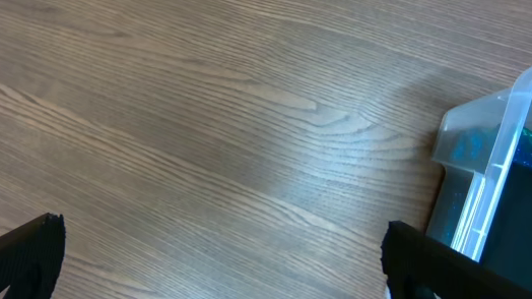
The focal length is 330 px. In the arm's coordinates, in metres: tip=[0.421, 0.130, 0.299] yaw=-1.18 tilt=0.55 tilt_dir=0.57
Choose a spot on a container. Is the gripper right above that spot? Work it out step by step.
Container: pixel (494, 125)
Where the gripper would land: (249, 167)
Gap right in the picture ≈ 0.201 m
Gap up in the picture ≈ 0.042 m
Picture right, in the arm's axes = (cos(yaw), sin(yaw)) = (cos(-1.18), sin(-1.18)) = (0.381, -0.925)
Picture up, in the arm's axes = (-sin(yaw), cos(yaw)) = (0.925, 0.381)
Move = gap right × picture right + gap up × picture up = 0.201 × (0.381, -0.925) + 0.042 × (0.925, 0.381) = (0.115, -0.170) m
New position = tip + move = (0.421, 0.130) + (0.115, -0.170) = (0.536, -0.040) m
Length of the move = √(0.115² + (-0.170)²) = 0.205 m
Lined up (within 0.02 m)? 0.205 ≥ 0.02, so no
